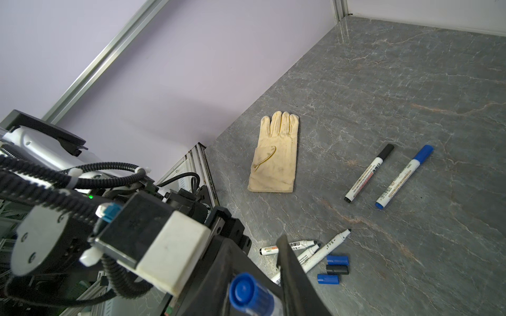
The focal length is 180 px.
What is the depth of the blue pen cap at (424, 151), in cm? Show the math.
Physical size ≈ 3.4 cm
Edges: (417, 160), (431, 145)
Size in pixels = sqrt((431 - 417)^2 + (160 - 145)^2) = 21 px
Distance = focal length * physical size / size in pixels = 180 * 3.4 / 21 = 29.1 cm
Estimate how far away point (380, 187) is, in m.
0.335
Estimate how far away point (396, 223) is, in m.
0.299
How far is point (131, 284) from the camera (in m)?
0.127
